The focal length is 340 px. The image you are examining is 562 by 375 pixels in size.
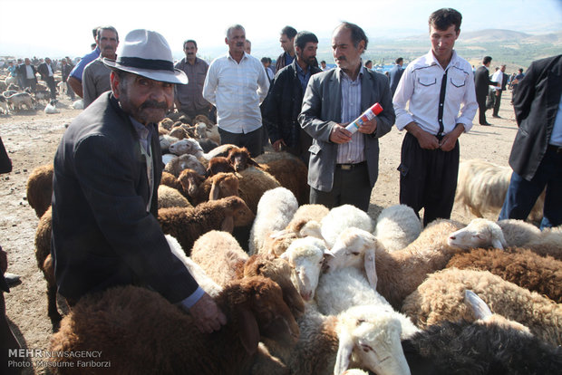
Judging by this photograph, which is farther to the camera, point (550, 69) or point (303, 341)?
point (550, 69)

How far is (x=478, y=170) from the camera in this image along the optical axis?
5.89m

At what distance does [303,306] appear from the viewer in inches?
95.3

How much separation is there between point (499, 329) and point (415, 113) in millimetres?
2766

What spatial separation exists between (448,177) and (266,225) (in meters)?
2.29

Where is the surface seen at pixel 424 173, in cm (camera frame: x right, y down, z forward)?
(177, -17, 420)

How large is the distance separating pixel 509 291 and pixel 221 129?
5074mm

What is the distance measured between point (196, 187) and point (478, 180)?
4.62m

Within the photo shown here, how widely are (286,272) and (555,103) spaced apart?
3545 millimetres

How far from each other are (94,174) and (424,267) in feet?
9.43

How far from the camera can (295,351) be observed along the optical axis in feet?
7.75

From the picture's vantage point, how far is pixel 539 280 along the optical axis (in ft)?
8.84

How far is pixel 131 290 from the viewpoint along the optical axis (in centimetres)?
215

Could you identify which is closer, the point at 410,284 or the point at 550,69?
the point at 410,284

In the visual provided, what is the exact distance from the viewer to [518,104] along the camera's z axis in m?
4.12

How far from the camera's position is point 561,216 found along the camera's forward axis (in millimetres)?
3965

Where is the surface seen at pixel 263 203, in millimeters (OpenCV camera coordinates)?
(-249, 224, 4816)

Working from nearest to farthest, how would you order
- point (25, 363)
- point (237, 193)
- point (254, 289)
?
point (254, 289) → point (25, 363) → point (237, 193)

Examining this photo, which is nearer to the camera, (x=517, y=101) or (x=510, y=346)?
(x=510, y=346)

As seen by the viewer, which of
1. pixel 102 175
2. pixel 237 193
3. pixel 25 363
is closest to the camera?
pixel 102 175

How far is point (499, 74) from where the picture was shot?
773 inches

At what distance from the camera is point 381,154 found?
10.3 m

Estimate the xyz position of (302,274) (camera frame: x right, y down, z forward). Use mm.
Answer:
(170, 689, 2717)
